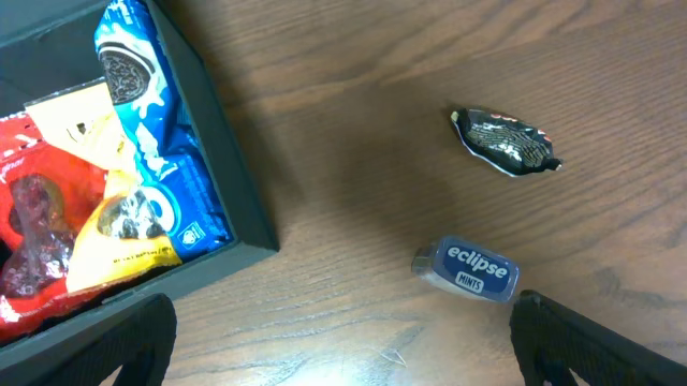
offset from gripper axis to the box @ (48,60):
left: 19.8 centimetres, up: 5.5 centimetres
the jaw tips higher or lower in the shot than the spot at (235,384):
higher
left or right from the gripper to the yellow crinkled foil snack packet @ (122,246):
left
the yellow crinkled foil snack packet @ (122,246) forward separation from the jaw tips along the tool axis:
10.6 centimetres
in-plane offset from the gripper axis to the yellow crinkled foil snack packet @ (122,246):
left: 13.4 centimetres, down: 4.7 centimetres
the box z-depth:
23.3 centimetres
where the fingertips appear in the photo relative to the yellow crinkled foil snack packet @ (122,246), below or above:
below
